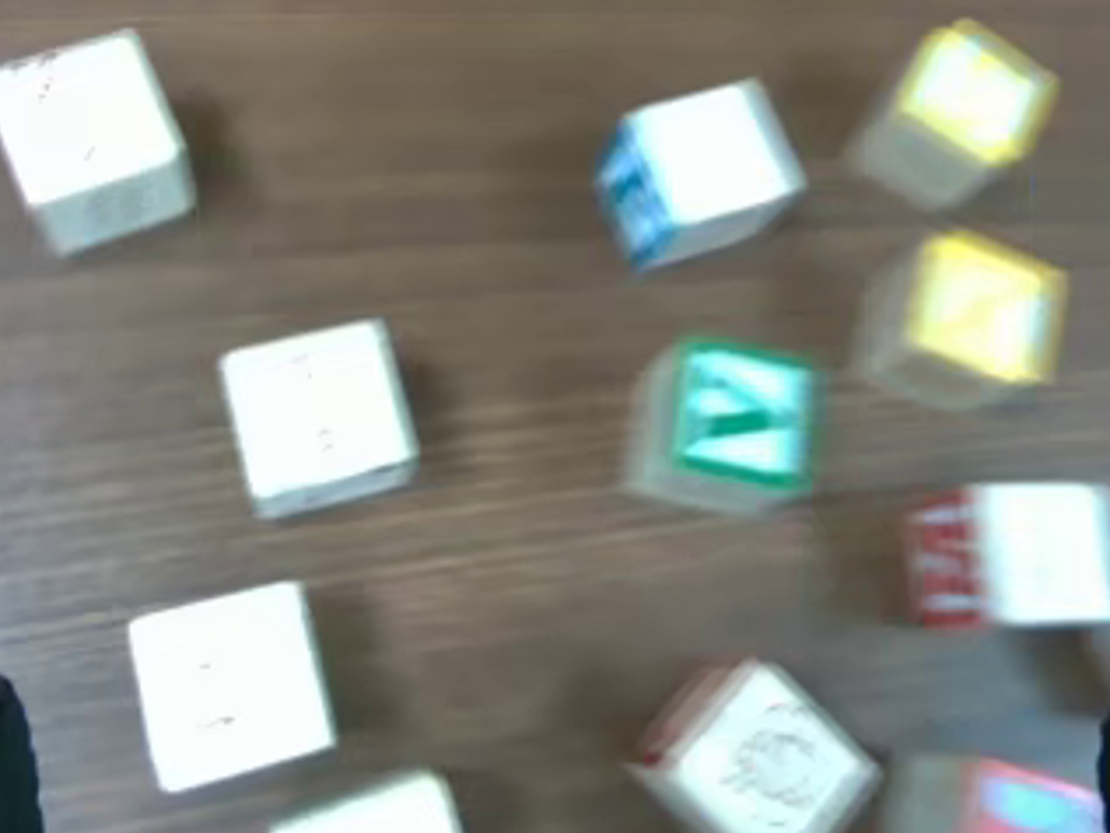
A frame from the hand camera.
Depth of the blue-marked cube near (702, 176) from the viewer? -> It's 25.4 cm away.
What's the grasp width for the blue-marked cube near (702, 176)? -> 4.4 cm wide.
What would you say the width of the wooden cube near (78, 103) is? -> Something like 3.2 cm.
